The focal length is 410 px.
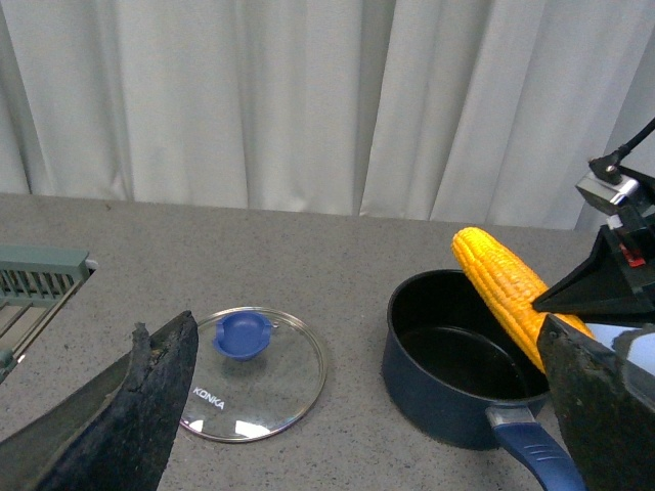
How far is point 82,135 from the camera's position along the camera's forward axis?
0.66 meters

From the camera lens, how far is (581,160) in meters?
0.66

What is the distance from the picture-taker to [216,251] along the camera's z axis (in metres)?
0.61

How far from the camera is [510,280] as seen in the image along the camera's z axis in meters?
0.30

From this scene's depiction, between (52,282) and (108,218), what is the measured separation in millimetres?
135

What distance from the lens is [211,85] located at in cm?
60.3

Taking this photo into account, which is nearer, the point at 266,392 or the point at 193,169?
the point at 266,392

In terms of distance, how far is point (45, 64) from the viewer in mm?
593

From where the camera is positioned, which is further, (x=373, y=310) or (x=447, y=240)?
(x=447, y=240)

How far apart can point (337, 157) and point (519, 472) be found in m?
0.48

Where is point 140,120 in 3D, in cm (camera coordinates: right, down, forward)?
(-29.4, -20.8, 64.0)

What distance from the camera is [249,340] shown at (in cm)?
40.5

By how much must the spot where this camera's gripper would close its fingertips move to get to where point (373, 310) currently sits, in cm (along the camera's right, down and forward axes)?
(4.8, 5.6, 41.8)

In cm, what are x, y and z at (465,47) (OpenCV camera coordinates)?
(19.7, -29.2, 57.8)

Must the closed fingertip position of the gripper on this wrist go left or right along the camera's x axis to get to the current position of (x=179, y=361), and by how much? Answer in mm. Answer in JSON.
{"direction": "left", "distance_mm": 41}

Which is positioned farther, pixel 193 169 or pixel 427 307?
pixel 193 169

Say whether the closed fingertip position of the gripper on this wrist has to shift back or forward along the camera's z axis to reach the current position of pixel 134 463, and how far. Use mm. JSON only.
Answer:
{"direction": "back", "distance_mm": 29}

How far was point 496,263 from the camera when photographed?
12.51 inches

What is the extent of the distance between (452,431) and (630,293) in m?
0.19

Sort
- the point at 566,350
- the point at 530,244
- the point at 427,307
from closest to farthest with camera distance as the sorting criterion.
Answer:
the point at 566,350, the point at 427,307, the point at 530,244

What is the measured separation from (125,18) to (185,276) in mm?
368

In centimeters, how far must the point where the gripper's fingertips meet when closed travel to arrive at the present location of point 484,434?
30.8

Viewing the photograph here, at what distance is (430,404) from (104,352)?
34.5 cm

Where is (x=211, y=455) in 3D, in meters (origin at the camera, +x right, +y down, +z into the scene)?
(-0.100, 0.177, 0.352)

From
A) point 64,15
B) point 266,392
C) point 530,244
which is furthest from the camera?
point 530,244

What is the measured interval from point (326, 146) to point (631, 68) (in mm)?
453

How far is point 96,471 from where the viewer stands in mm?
63
